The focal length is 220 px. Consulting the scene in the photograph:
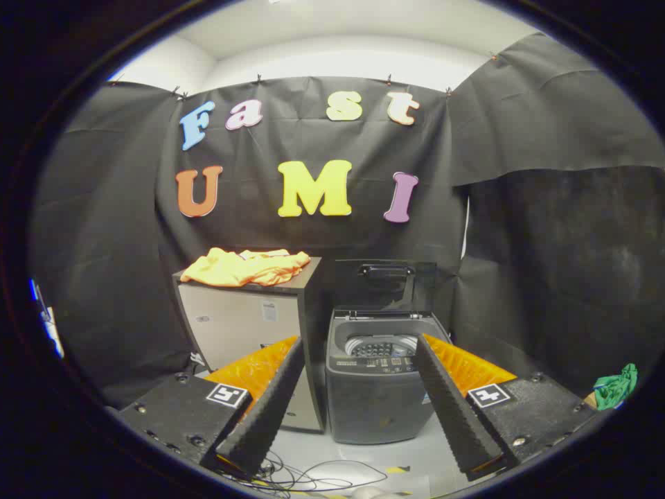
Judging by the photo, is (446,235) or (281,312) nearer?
(281,312)

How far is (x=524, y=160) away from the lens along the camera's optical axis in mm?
465

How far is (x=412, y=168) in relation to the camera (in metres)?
1.048

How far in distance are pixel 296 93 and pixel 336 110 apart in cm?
27.4

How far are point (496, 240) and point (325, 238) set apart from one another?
0.830 meters

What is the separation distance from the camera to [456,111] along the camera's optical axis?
83.6 centimetres

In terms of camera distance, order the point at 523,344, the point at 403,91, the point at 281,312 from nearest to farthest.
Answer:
the point at 281,312 < the point at 523,344 < the point at 403,91

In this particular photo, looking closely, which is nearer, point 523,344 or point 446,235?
point 523,344

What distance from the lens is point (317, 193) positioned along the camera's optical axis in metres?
1.058

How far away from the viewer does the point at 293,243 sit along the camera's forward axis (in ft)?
3.680

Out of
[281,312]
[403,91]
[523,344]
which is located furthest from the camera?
[403,91]

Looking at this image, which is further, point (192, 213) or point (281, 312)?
point (192, 213)

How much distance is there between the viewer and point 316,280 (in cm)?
68.0

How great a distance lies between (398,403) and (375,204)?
100.7cm

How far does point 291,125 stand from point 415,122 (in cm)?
67.6

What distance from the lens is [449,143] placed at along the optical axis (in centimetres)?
96.9

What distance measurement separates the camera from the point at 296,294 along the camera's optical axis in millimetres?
494

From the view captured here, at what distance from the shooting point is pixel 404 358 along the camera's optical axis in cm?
53.2

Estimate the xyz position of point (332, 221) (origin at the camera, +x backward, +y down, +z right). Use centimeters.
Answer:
(-110.5, -16.0, -0.4)

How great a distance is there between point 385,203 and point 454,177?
410 mm

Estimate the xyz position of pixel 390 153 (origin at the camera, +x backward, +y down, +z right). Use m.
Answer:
(-1.035, -0.577, 0.285)

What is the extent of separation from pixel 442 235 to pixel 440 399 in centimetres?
112.6

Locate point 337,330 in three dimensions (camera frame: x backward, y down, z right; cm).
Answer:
(-70.4, 30.9, 1.1)
